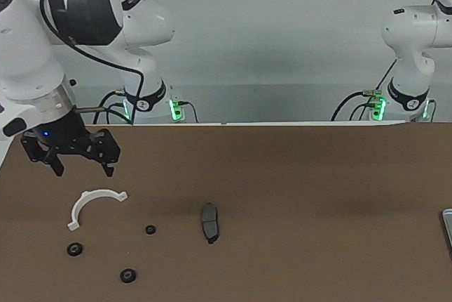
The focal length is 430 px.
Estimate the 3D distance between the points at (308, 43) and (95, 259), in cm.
122.8
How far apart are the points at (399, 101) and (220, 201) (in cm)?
64.6
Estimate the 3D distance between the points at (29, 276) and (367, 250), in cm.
76.3
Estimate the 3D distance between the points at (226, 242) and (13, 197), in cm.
55.3
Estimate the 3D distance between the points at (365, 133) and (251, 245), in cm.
49.0
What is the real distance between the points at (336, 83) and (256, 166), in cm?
95.0
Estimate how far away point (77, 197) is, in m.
1.071
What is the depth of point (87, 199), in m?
1.065
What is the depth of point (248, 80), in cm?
189.5
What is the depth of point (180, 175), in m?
1.132
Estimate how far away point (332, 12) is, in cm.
164.9
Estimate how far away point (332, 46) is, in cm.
176.8
